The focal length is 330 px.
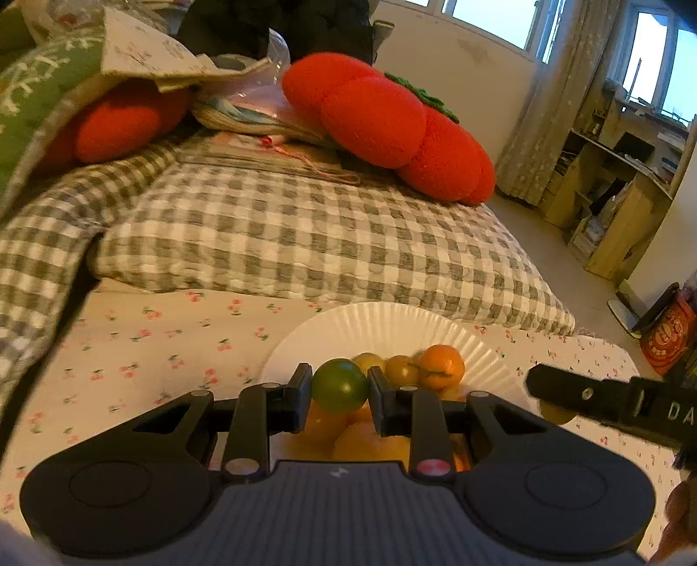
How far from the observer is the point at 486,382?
248 mm

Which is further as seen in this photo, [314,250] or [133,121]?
[133,121]

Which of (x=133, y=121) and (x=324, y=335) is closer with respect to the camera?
(x=324, y=335)

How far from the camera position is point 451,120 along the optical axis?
0.395m

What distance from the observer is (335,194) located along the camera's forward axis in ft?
1.193

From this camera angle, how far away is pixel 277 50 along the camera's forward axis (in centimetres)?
43.0

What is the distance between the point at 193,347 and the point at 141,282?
0.303 ft

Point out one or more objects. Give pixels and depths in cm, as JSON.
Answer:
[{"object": "red tomato cushion", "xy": [392, 127], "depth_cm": 33.5}, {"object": "white paper plate", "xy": [384, 321], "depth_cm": 27.1}, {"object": "cherry-print sheet", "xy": [174, 344], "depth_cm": 24.9}, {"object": "small green fruit", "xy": [339, 385], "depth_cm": 14.2}]

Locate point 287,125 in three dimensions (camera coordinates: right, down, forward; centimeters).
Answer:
(-7.6, -25.9, 43.3)

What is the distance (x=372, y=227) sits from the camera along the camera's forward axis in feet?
1.091

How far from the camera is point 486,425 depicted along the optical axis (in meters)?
0.074

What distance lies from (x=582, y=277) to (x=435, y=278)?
1.663 metres

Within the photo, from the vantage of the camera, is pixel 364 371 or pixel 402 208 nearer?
pixel 364 371

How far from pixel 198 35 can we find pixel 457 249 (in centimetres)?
91.0

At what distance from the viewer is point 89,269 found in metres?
0.266

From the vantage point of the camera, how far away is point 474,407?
85 millimetres

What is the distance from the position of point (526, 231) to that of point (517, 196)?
1.489ft

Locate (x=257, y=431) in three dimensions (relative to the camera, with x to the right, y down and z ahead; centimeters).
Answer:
(-2.0, 3.3, 7.5)
